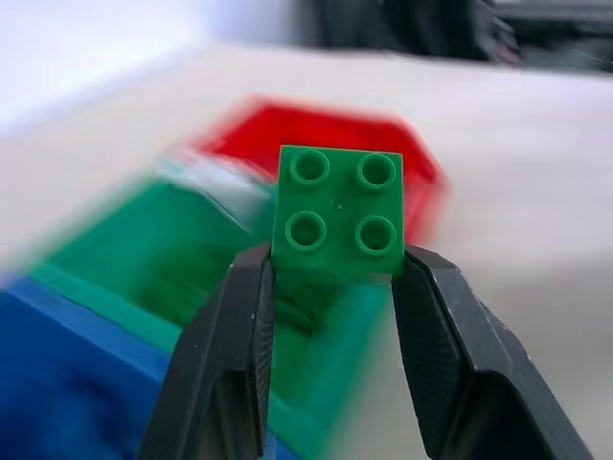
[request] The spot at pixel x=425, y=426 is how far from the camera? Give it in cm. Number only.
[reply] 7.3
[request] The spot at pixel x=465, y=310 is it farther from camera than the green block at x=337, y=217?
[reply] No
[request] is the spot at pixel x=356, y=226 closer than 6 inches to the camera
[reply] Yes
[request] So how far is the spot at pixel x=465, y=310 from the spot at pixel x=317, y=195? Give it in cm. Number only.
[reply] 4.4
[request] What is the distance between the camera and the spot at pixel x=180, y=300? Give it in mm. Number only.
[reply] 225
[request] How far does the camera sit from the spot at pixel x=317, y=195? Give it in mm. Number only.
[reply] 94
